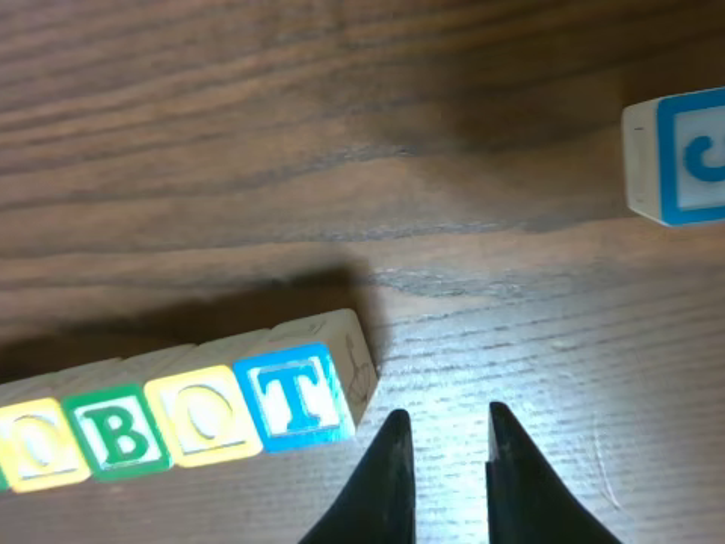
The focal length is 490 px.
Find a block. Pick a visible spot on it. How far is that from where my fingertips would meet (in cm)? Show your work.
Where the fingertips would meet: pixel (435, 449), depth ≈ 9.5 cm
Block: pixel (707, 138), depth ≈ 11.1 cm
Forward = object depth − fingertip depth = 11.1 − 9.5 = 1.6 cm
Right of the fingertips ≈ 6.2 cm
Down from the fingertips ≈ -6.5 cm
Total distance = √(forward² + right² + down²) = √(1.6² + 6.2² + (-6.5)²) = 9.1 cm
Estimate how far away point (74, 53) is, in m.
0.154
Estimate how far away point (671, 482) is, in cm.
16.6
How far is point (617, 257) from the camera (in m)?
0.151
